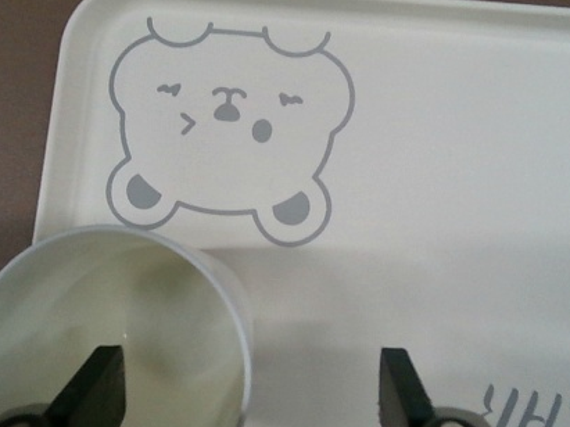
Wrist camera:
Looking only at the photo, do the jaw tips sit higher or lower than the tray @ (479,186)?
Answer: lower
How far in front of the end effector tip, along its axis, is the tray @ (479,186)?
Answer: 2.2 in
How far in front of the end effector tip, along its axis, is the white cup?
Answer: 0.7 in
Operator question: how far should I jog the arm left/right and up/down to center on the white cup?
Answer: left: 2.2 in, up: 1.0 in
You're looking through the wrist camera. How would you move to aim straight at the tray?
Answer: right: 3.5 in, up: 2.2 in
